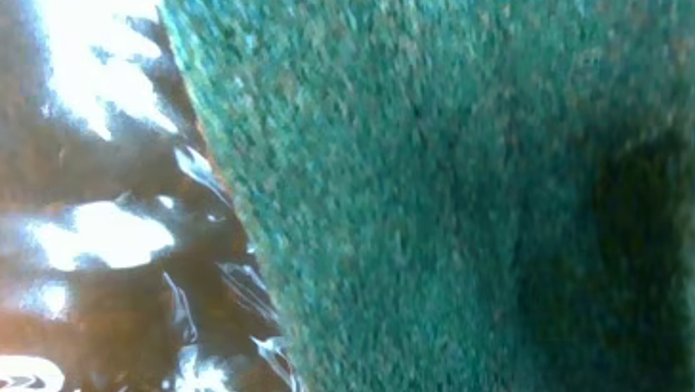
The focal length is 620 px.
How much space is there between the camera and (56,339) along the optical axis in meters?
0.099

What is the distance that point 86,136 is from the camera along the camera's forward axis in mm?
93

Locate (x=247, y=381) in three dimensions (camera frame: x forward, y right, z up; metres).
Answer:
(0.099, -0.016, -0.029)

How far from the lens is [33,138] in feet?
0.306

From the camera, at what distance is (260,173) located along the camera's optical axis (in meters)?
0.092

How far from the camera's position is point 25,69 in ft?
0.300

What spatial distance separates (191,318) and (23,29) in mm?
46

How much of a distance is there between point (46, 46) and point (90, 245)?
28 mm

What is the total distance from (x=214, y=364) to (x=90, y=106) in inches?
1.66

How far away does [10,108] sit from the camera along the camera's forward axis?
9.3 cm

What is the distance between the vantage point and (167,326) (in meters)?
0.098

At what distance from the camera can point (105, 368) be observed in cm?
10.0

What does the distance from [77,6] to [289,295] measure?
0.162ft

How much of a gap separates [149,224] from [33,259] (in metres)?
0.018

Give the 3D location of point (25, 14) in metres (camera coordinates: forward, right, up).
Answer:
(0.090, -0.043, 0.024)

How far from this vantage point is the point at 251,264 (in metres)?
0.095

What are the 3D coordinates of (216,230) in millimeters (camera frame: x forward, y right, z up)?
(95, -19, -5)

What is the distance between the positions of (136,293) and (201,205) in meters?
0.017
